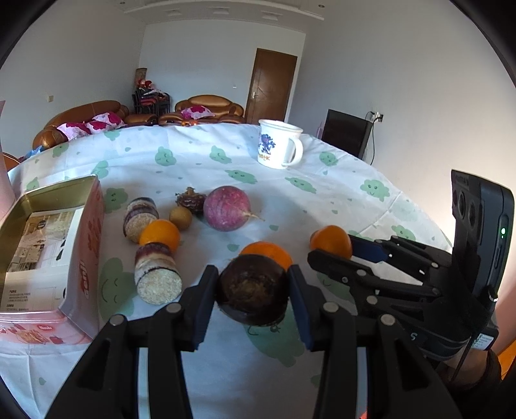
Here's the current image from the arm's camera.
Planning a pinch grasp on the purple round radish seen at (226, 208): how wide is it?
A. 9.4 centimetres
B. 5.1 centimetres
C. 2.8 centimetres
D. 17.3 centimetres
B.
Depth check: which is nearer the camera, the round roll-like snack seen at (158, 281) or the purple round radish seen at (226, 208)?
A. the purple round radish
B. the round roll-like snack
B.
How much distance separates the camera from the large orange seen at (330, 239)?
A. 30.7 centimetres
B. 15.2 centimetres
B.
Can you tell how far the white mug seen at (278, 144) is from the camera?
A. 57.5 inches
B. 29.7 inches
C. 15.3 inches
C.
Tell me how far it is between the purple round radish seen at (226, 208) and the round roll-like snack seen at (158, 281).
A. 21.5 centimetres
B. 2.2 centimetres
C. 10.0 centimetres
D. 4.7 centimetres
C.
